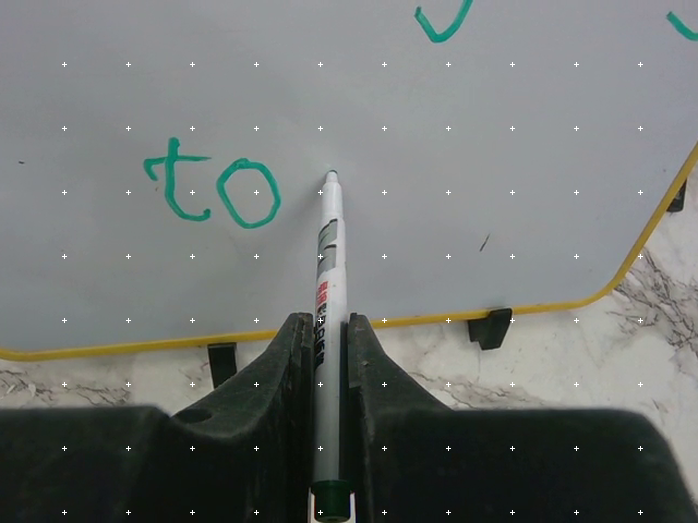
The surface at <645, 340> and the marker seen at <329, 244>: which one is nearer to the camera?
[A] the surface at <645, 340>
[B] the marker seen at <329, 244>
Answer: [B]
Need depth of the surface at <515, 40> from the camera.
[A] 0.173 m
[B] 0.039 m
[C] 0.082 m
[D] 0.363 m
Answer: [A]
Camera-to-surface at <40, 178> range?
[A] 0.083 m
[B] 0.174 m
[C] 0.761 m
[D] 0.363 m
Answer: [B]
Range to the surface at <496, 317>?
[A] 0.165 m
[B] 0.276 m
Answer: [B]
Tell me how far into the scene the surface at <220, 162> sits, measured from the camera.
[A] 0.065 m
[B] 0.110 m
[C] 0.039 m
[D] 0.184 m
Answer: [D]
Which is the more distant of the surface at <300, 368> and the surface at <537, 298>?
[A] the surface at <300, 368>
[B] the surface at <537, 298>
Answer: [B]
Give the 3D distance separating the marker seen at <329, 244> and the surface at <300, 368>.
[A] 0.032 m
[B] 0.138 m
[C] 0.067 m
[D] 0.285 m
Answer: [C]
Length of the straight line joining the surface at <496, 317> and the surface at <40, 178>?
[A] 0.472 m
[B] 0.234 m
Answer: [B]
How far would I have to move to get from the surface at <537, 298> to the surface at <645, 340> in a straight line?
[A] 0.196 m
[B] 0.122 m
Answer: [B]
